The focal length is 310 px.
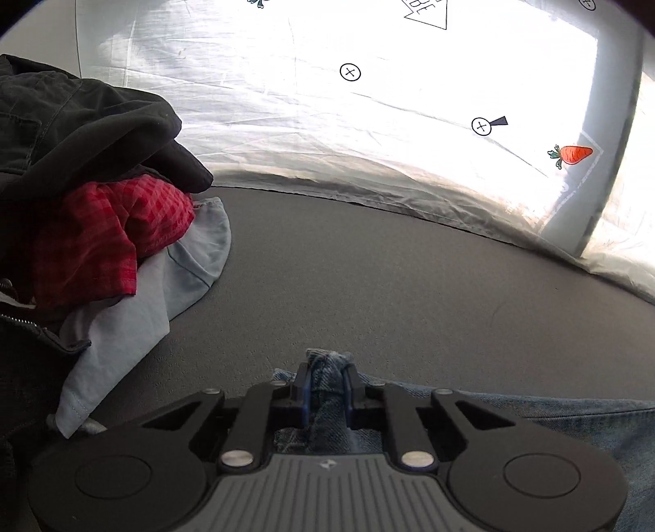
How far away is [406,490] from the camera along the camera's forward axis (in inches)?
1.96

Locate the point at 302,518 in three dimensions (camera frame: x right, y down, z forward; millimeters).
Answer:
(-4, 39, 43)

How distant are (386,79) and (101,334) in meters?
0.420

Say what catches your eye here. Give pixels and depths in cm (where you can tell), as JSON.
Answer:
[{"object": "black garment", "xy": [82, 131]}, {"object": "white printed sheet", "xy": [369, 123], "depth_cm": 38.2}, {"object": "jeans", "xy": [328, 368]}]

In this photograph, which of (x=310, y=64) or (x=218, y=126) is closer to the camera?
(x=310, y=64)

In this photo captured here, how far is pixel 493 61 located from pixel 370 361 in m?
0.388

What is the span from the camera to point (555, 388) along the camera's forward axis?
0.211m

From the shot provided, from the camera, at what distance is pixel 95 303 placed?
0.176 meters

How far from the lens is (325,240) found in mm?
355

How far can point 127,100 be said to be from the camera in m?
0.187

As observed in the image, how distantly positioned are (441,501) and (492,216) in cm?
44.4

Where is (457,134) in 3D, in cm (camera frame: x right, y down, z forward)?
(17.9, -22.0, 34.8)

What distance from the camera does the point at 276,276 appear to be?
11.76 inches

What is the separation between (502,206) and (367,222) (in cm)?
21.7

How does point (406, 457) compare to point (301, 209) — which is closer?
point (406, 457)

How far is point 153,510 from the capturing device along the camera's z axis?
39mm

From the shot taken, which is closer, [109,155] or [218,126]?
[109,155]

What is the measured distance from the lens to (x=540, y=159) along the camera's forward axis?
316mm
